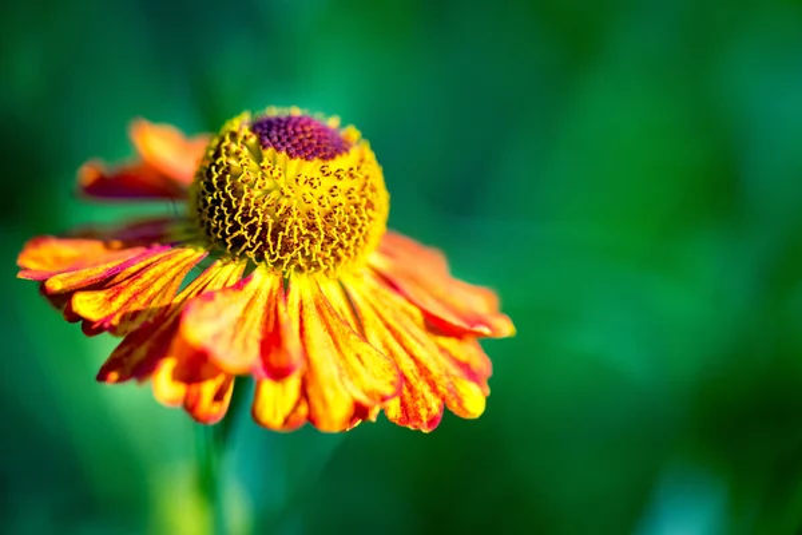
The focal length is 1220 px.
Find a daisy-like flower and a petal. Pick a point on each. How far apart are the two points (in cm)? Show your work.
Daisy-like flower: pixel (270, 281), depth ≈ 11.7 cm
Petal: pixel (91, 246), depth ≈ 12.2 cm
Offset across the image ≈ 1.9 cm
Depth offset = 12.2 - 11.7 = 0.5 cm
Total distance = √(offset across the image² + depth offset²) = √(1.9² + 0.5²) = 2.0 cm
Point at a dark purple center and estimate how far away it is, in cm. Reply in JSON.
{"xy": [300, 137], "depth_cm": 11.9}
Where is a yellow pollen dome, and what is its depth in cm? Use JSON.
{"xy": [290, 193], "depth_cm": 11.8}
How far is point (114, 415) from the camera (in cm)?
15.8
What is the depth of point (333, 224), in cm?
12.0
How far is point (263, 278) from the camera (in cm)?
11.7
